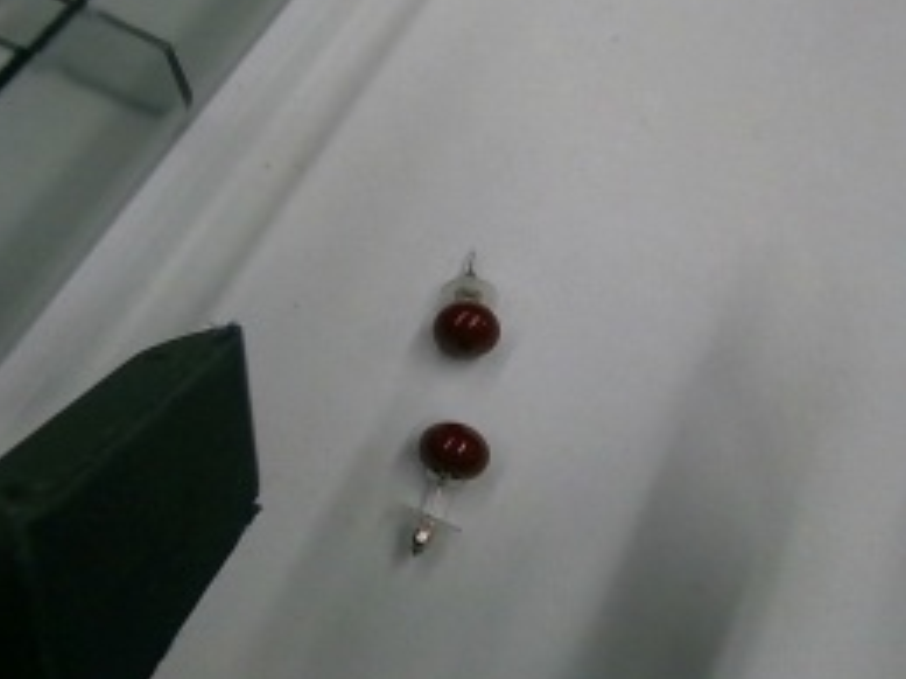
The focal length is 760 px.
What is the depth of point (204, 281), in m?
0.134
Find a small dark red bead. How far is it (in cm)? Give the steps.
Location: (453, 442)
Edge pixels: (421, 451), (487, 451)
Size in the image = 487 − 421 = 66 px
Physical size ≈ 1.0 cm
Distance from the camera = focal length × physical size / size in the image = 760 × 1.0 / 66 = 11.5 cm
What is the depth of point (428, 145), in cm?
15.0
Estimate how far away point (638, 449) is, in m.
0.134
